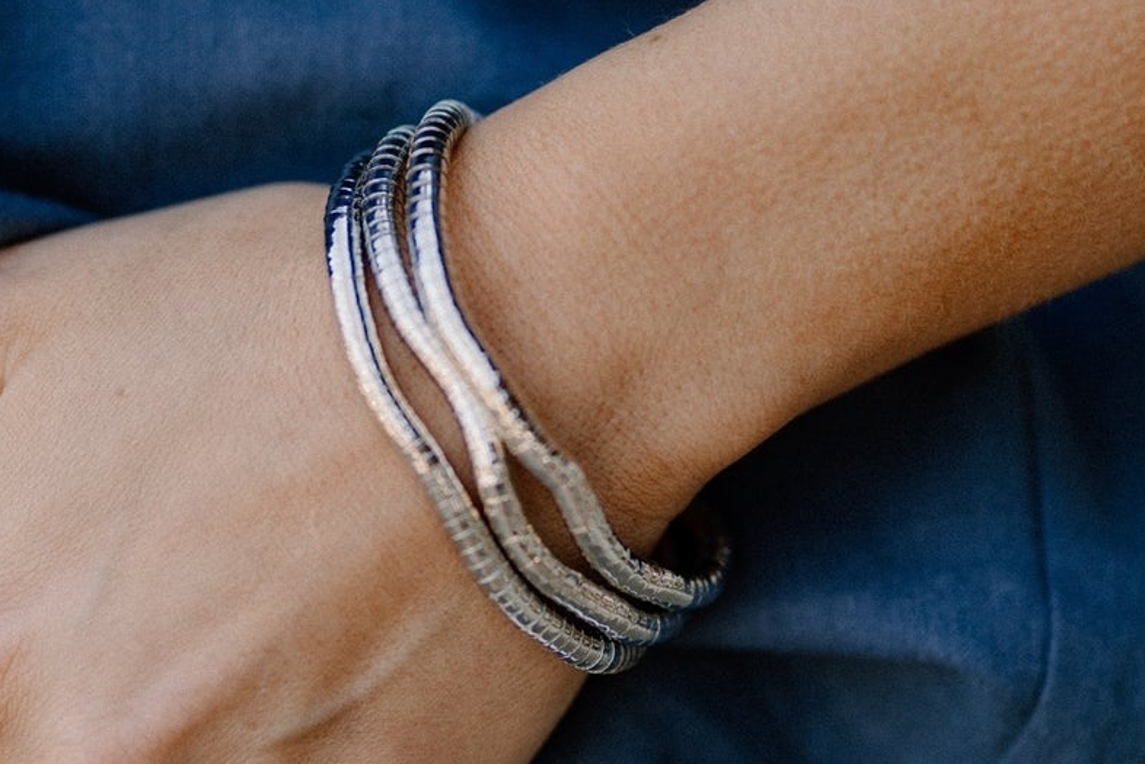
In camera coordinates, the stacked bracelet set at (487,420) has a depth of 36.8 cm.
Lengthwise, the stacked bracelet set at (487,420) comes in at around 6.6 cm.
